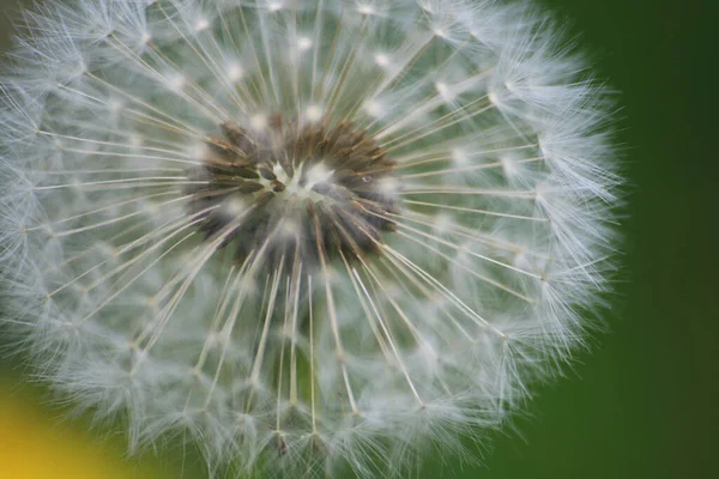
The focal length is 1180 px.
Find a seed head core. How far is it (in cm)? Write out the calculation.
Location: (294, 191)
Edge pixels: (186, 188), (394, 195)
Apparent size = √((394 - 186)² + (195 - 188)²) = 208 px
Physical size ≈ 1.5 cm
Depth = focal length × physical size / apparent size = 1180 × 1.5 / 208 = 8.5 cm
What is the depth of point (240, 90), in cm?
8.6
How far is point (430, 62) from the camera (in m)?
0.088
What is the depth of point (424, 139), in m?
0.088
